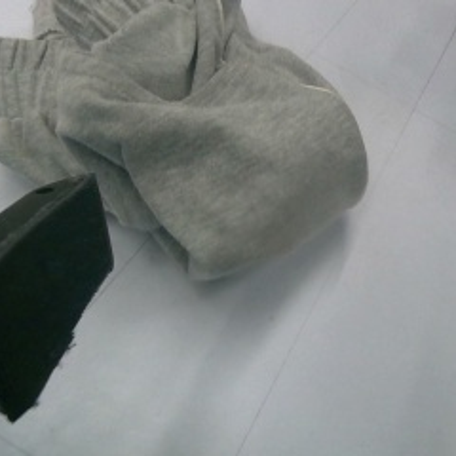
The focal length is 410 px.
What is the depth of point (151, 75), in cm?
15.7
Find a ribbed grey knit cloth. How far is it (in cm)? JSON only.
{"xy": [145, 97], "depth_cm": 15.5}
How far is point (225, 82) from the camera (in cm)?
17.9
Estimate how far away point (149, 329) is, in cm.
19.3
